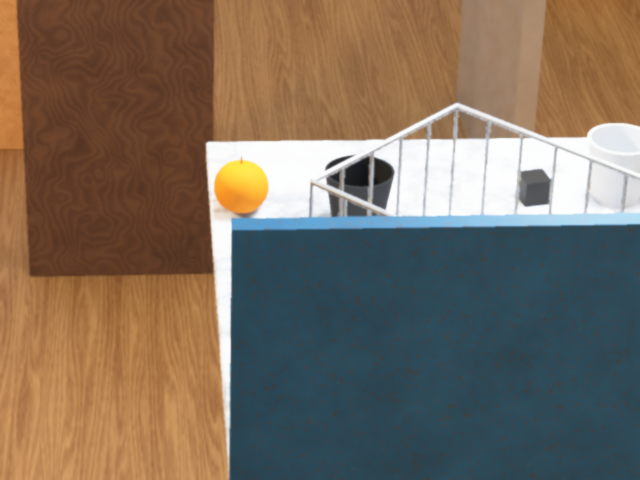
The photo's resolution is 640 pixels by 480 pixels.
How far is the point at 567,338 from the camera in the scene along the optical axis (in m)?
1.775

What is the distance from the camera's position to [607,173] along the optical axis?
2547 mm

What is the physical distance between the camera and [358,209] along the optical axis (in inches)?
96.90

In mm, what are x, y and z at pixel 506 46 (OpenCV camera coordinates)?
(382, -396, 4225)

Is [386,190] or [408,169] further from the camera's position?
[408,169]

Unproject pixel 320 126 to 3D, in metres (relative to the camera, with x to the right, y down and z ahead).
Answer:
(0.001, -0.262, 4.776)

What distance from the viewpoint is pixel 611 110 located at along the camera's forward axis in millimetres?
4891

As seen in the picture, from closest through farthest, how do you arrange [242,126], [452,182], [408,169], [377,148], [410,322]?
[410,322] < [377,148] < [452,182] < [408,169] < [242,126]

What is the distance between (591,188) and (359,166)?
30.3cm

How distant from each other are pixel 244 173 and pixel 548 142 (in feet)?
1.352

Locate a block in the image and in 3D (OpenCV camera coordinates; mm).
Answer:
(534, 187), at (266, -65, 2560)

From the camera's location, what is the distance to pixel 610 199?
2.568 metres

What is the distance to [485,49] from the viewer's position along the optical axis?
14.716 feet

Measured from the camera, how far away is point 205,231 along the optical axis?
13.566 ft

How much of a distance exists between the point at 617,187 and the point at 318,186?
528mm

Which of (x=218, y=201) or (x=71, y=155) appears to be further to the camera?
(x=71, y=155)

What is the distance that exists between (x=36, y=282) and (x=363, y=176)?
1.743 metres

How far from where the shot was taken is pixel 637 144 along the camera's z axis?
2.591 meters
